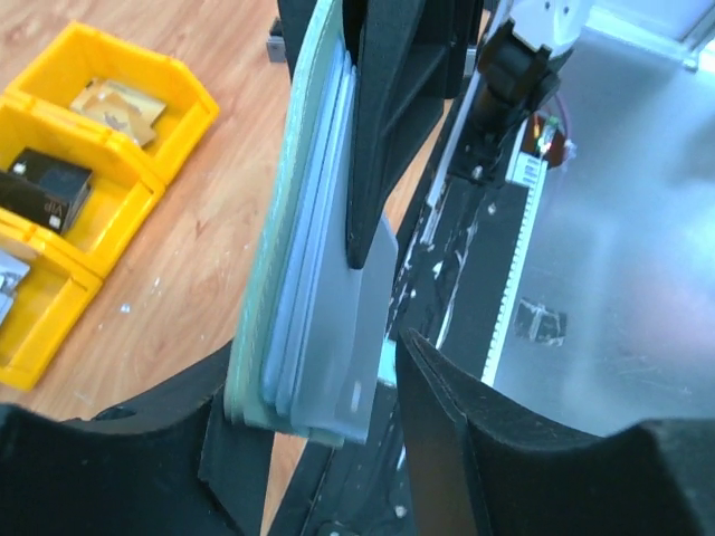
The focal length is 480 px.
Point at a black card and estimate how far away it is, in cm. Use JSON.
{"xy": [37, 190], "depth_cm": 49.2}
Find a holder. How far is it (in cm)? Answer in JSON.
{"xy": [301, 256], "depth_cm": 10.3}
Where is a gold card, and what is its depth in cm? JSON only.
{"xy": [122, 102], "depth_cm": 57.0}
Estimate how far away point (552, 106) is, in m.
0.654
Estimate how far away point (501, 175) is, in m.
0.599
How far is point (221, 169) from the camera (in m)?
0.566
